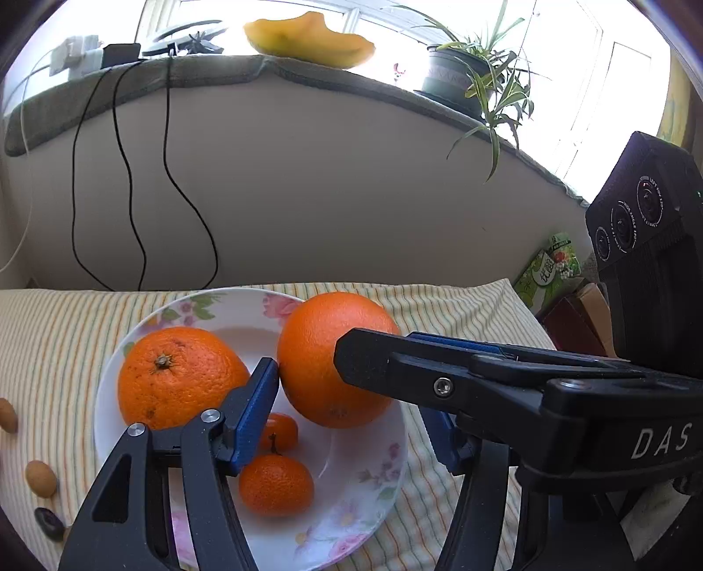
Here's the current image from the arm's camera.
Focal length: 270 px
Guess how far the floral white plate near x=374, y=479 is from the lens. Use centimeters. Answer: approx. 11.9 cm
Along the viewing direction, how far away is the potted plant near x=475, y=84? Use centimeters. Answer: approx. 21.7 cm
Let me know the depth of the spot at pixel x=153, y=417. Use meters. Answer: approx. 0.081 m
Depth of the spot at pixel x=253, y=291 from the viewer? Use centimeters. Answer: approx. 18.0 cm
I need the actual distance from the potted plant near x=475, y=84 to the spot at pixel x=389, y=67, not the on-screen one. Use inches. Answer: approx. 32.0 in
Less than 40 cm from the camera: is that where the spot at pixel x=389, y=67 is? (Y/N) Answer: N
